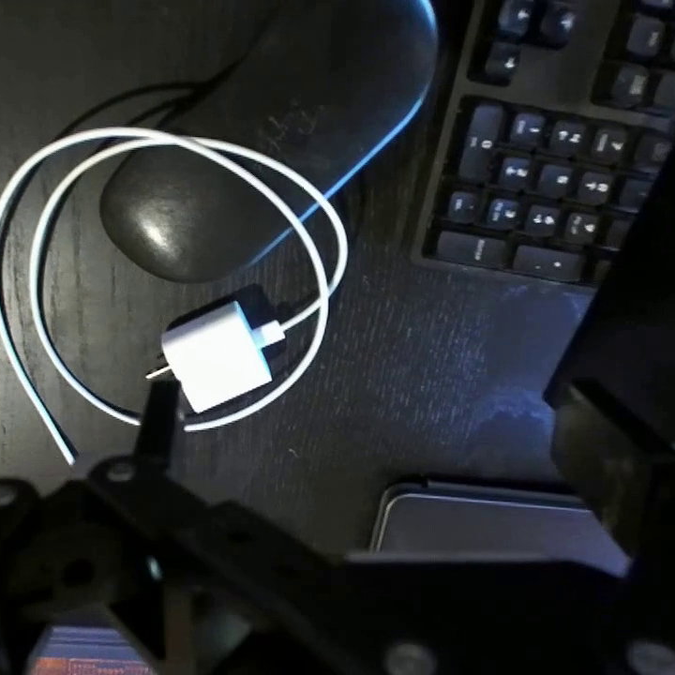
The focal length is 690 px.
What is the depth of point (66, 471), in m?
0.38
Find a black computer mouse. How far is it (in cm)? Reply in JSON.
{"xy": [318, 99], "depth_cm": 28.7}
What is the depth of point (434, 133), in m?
0.32
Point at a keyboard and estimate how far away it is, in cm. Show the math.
Pixel: (563, 97)
Edges: (437, 107), (670, 150)
Span in pixels = sqrt((670 - 437)^2 + (150 - 107)^2) = 237 px
Physical span ≈ 10.4 cm
Depth = focal length * physical span / span in pixels = 690 * 10.4 / 237 = 30.3 cm
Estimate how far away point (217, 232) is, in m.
0.30
